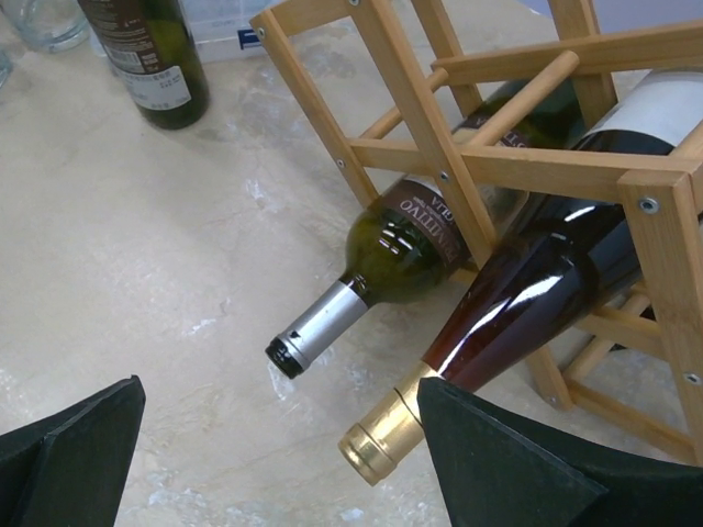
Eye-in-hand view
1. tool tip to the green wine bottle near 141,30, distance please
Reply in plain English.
roughly 0.318 m
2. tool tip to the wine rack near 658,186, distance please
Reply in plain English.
roughly 0.151 m
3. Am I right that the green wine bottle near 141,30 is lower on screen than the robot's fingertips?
no
